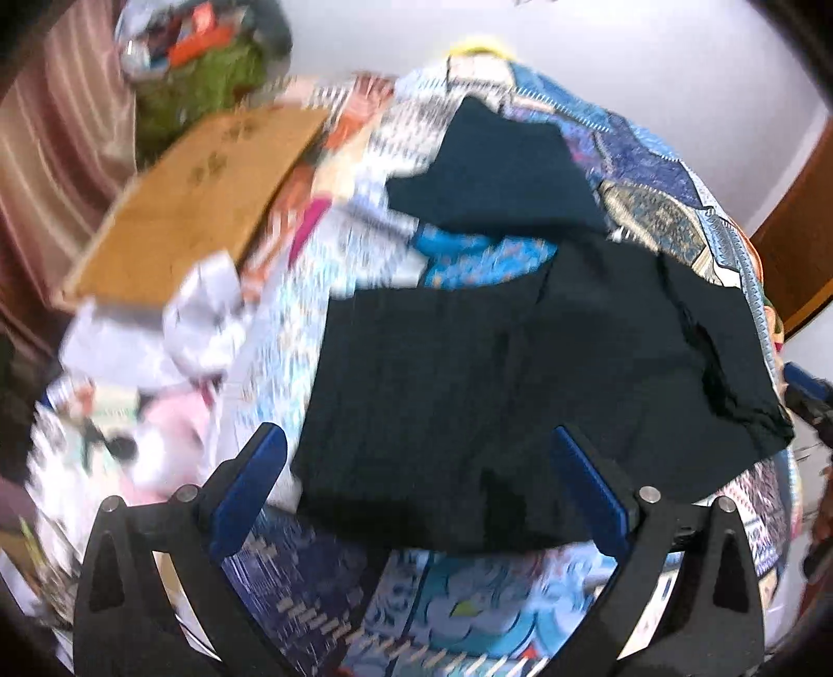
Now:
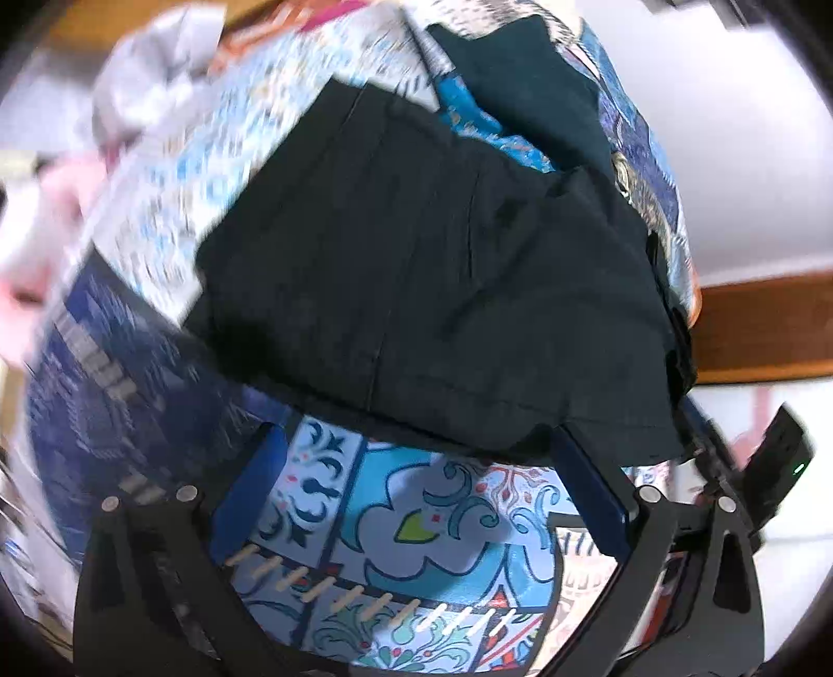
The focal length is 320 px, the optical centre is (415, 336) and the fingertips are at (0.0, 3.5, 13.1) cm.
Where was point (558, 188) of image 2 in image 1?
[542, 291]
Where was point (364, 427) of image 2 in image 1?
[430, 545]
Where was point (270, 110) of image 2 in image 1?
[297, 354]
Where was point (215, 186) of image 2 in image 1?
[287, 420]
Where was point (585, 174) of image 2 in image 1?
[569, 250]
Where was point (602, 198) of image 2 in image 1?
[592, 263]
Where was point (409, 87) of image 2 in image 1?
[392, 265]
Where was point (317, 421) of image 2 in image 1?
[400, 548]
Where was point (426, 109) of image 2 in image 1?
[409, 287]
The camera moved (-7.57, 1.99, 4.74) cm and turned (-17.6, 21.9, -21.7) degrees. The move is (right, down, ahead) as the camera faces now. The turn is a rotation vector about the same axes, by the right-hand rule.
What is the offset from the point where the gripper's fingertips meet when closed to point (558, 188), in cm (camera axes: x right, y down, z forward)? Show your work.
In image 1: (542, 291)
Lens distortion: too large to triangulate
Depth ≈ 19.2 cm
Right of the camera ≈ 10.1 cm
Down from the camera ≈ -10.4 cm
From the fingertips = (right, down, depth) - fingertips = (10.1, -10.4, 19.2) - (0.0, 3.5, 13.1) = (10.1, -13.9, 6.1) cm
Between the fingers? no
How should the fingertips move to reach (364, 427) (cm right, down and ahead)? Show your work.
In image 1: (430, 545)
Lens distortion: too large to triangulate
Depth ≈ 12.5 cm
Right of the camera ≈ -2.1 cm
Down from the camera ≈ 3.7 cm
From the fingertips = (right, down, depth) - fingertips = (-2.1, 3.7, 12.5) - (0.0, 3.5, 13.1) = (-2.1, 0.2, -0.6) cm
Between the fingers? maybe
